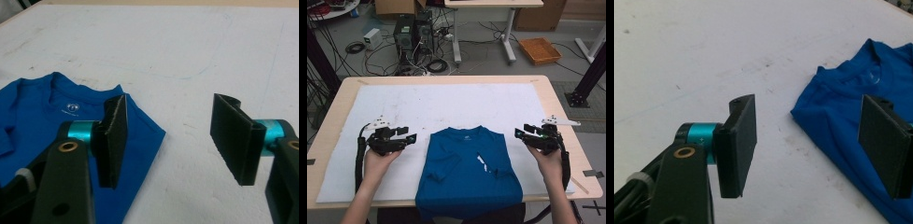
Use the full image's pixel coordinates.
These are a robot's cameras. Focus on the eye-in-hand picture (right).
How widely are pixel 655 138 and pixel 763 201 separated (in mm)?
89

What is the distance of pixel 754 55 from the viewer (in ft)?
0.86

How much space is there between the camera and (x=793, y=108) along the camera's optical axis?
0.696 ft

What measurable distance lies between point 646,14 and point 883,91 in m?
0.29

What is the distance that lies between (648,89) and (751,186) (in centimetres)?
12.0

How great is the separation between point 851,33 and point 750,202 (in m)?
0.31

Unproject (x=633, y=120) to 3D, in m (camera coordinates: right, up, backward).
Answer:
(-0.095, -0.006, -0.177)

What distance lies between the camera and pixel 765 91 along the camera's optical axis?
22.2cm

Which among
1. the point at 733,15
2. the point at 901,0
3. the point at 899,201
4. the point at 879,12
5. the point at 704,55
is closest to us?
the point at 899,201

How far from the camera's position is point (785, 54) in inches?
10.76

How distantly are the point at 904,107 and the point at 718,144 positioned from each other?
234mm

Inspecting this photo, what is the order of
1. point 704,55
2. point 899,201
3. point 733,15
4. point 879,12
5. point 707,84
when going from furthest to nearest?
1. point 879,12
2. point 733,15
3. point 704,55
4. point 707,84
5. point 899,201

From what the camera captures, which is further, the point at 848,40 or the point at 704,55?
the point at 848,40

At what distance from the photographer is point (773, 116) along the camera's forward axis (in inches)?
7.91

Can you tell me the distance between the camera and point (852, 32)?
0.35 m

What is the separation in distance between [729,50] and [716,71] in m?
0.04

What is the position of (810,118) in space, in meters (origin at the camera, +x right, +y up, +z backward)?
(0.040, -0.006, -0.188)

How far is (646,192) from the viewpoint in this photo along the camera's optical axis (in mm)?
68

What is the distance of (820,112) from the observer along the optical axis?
0.18 m

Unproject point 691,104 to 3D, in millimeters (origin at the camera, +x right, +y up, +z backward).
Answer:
(-60, 7, -196)

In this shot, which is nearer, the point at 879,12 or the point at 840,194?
the point at 840,194

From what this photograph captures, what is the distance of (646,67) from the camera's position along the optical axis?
219 millimetres

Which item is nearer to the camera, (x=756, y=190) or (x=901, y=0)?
(x=756, y=190)
